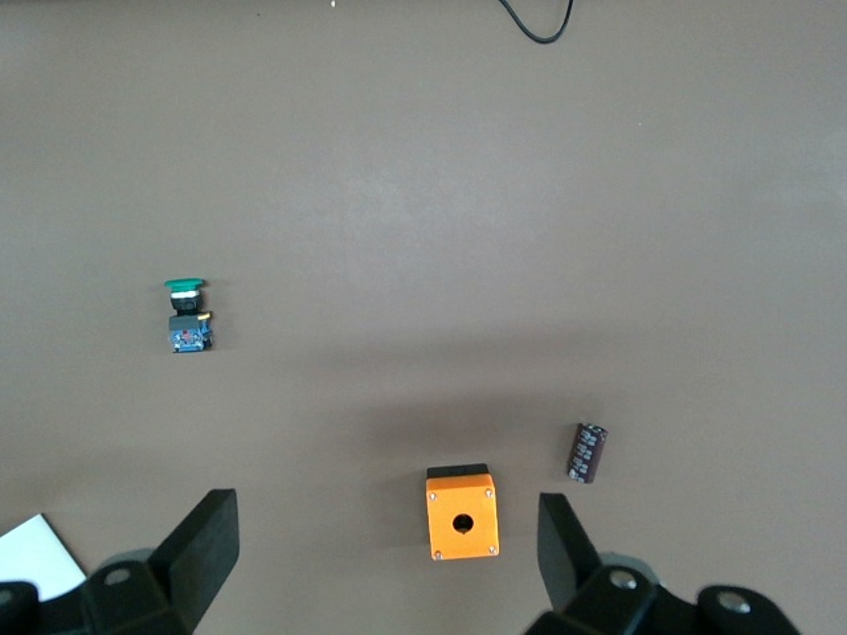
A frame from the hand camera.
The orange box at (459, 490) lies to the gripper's right.
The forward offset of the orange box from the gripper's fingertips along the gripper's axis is 357mm.
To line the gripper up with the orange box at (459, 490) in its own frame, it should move 49mm to the right and 162mm down.
